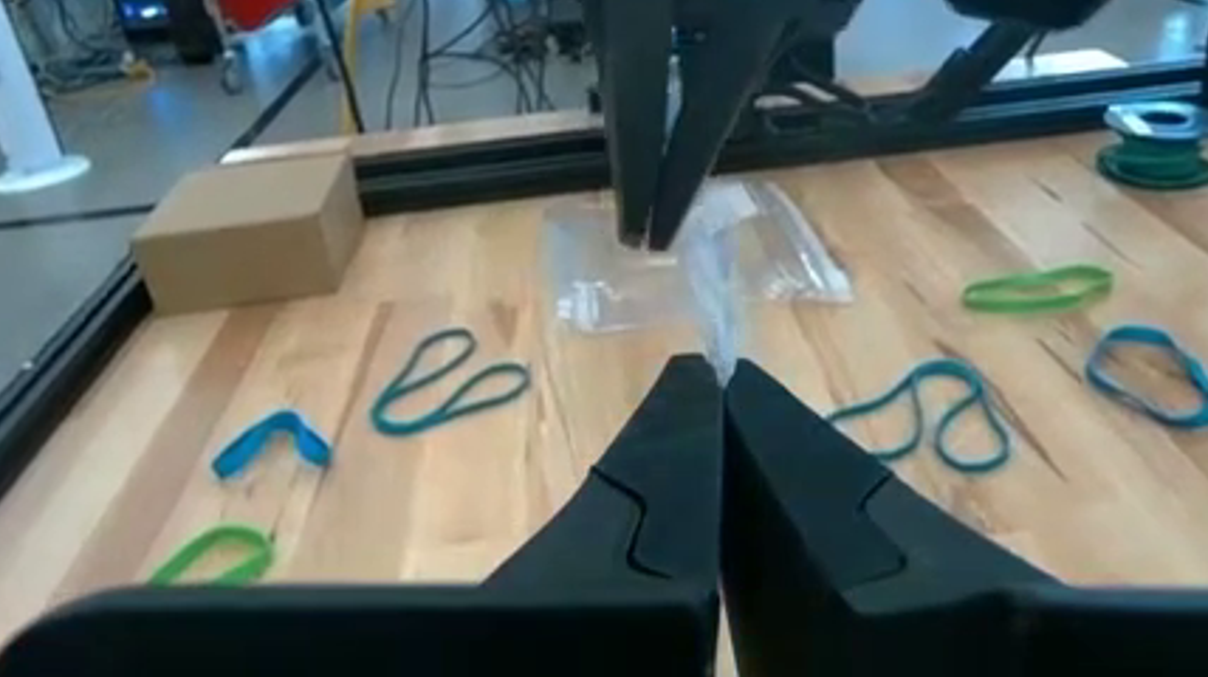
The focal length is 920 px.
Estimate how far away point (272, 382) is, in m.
0.452
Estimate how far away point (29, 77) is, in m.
2.886
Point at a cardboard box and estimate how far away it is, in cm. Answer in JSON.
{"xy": [246, 238], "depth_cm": 50.9}
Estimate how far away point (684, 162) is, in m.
0.160
